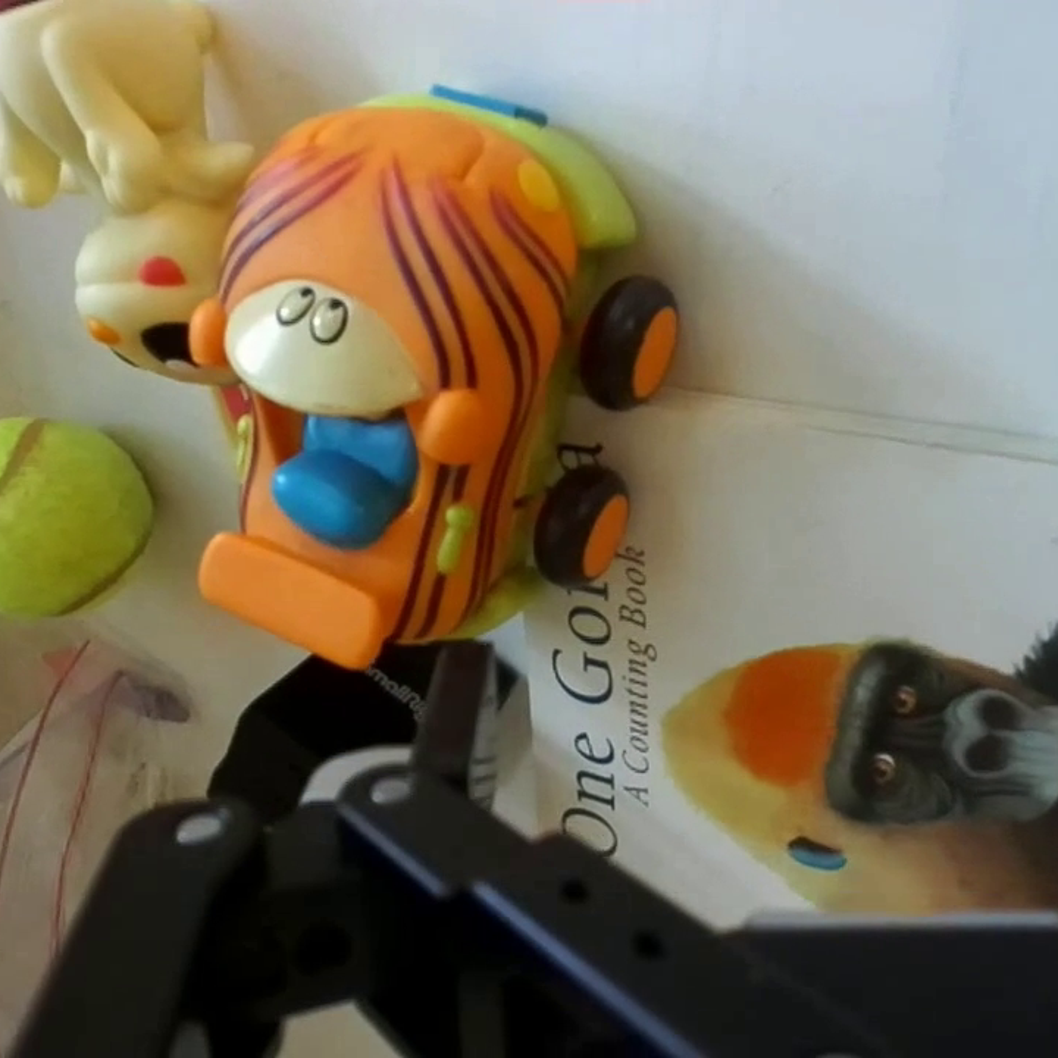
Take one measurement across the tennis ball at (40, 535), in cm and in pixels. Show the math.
True size: about 6.2 cm
Endpoints: (40, 419), (40, 617)
Size in pixels = 617 - 419 = 198 px
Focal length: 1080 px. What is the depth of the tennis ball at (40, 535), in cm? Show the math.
Distance from the camera = focal length * true size / size in pixels = 1080 * 6.2 / 198 = 33.8 cm
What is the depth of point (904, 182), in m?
0.211
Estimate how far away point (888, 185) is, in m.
0.213
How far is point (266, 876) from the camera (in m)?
0.107
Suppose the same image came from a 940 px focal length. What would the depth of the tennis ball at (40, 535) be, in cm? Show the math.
Distance from the camera = focal length * true size / size in pixels = 940 * 6.2 / 198 = 29.4 cm
